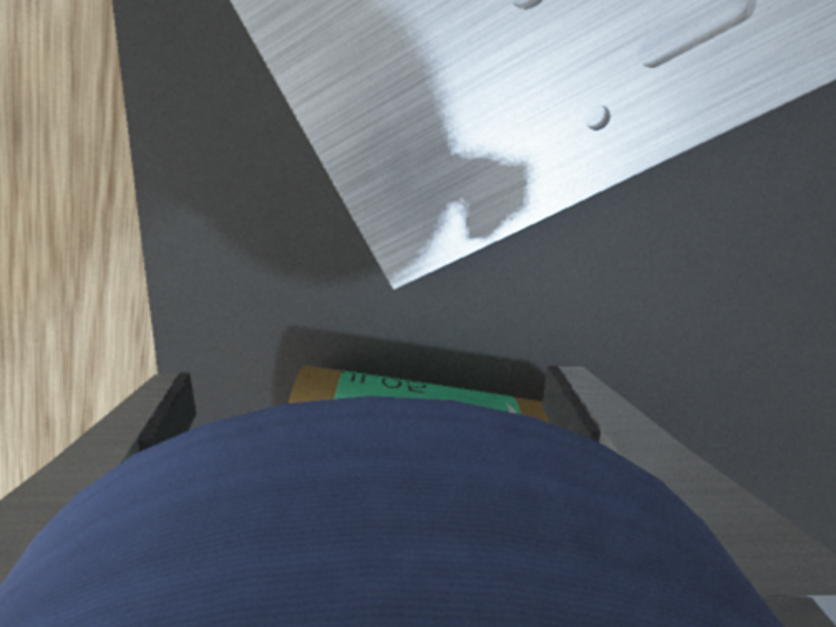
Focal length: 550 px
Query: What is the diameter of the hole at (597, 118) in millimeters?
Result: 8 mm
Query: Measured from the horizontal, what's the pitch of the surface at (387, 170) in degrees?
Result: 0 deg
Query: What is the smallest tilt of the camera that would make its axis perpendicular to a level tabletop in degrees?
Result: 24 deg
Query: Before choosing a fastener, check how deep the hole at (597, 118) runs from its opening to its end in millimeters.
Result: 5 mm
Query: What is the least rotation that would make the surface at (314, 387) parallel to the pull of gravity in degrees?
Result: 8 deg
